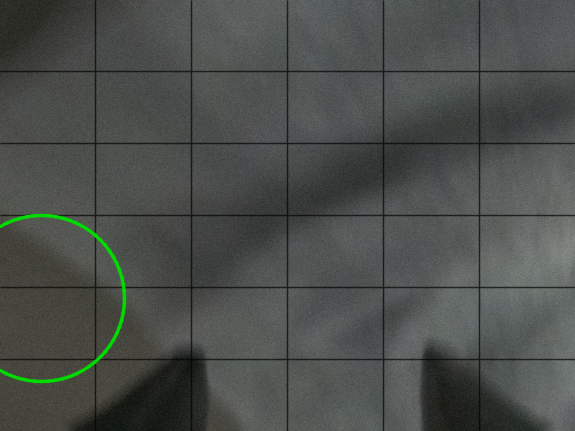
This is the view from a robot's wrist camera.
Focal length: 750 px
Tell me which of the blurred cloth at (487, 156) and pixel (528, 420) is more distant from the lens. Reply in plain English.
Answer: The farther one is the blurred cloth at (487, 156).
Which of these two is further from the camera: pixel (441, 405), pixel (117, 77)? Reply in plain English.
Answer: Pixel (117, 77), it's more distant.
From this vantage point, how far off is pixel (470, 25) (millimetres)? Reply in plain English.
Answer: It's 156 mm away.
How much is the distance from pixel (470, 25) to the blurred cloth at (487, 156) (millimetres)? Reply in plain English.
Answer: Around 31 mm, point to point.
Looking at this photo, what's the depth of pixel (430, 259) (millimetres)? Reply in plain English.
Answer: Approximately 185 mm.
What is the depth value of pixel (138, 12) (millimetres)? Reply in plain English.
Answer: 164 mm.
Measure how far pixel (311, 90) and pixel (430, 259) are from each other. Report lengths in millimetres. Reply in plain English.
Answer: Straight line: 51 mm.
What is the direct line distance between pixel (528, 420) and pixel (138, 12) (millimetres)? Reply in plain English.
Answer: About 115 mm.
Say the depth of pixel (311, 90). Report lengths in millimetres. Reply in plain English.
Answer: Close to 169 mm.
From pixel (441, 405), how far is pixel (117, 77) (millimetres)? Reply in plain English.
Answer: 104 mm or so.
